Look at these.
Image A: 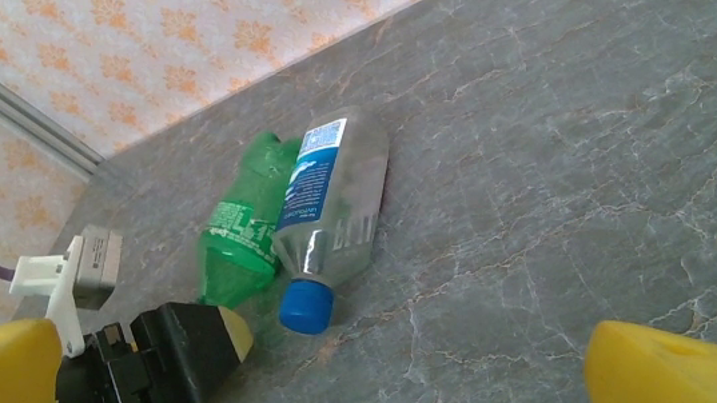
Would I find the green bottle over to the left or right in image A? left
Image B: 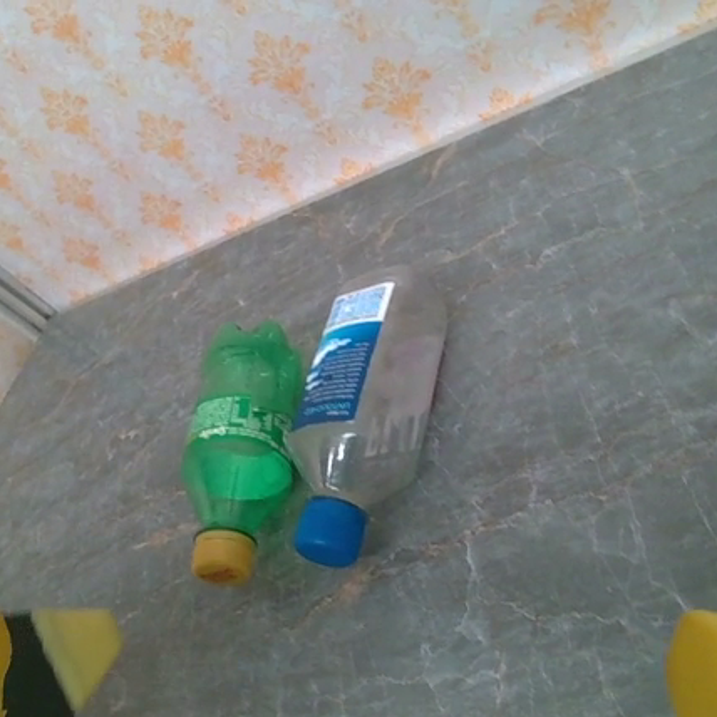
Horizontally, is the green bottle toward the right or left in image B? left
